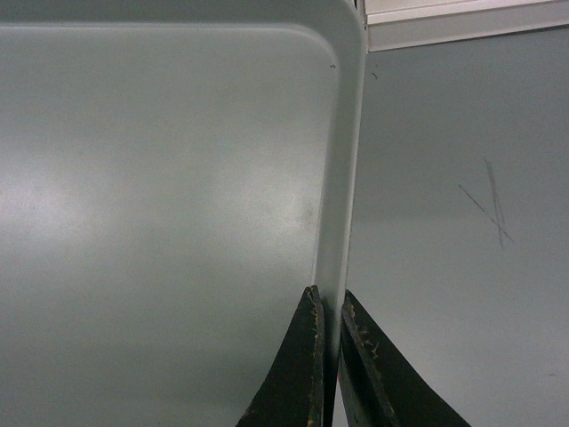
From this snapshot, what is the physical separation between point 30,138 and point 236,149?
0.077 meters

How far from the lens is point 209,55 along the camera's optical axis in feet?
0.444

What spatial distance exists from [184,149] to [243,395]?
8.1 cm

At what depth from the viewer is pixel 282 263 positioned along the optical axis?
11.0cm

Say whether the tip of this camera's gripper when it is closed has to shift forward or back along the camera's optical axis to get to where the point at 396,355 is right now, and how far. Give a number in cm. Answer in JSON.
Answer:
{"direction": "back", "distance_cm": 2.7}

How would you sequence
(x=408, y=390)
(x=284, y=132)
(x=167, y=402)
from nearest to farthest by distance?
(x=408, y=390) → (x=167, y=402) → (x=284, y=132)

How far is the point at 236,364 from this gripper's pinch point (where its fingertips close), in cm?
3.1

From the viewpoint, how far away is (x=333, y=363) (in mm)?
89

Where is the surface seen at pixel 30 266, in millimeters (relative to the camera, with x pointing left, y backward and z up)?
(85, -116, -15)

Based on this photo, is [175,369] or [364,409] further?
[175,369]

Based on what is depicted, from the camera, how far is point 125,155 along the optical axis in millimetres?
125

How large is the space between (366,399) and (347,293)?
0.028 meters

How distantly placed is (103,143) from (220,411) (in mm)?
98

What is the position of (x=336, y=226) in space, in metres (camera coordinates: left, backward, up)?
(-0.013, -0.105, -0.002)

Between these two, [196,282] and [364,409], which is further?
[196,282]

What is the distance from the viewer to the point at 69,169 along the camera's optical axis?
0.125 metres

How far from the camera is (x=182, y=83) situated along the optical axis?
0.133 meters

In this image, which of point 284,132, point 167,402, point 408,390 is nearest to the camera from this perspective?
point 408,390

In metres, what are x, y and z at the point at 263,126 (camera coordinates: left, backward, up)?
(0.010, -0.125, 0.033)

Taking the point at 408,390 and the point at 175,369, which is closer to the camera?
the point at 408,390

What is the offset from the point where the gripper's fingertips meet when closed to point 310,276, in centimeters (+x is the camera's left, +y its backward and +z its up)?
(0.3, -0.6, 0.6)

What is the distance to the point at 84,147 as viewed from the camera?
127 millimetres

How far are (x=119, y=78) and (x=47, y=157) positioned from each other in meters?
0.039

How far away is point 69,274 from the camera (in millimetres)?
114

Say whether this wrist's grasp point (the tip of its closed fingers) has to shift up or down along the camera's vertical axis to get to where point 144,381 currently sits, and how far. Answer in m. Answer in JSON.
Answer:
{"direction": "down", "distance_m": 0.024}

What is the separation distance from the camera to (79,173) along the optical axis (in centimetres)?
12.4

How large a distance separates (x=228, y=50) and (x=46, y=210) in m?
0.087
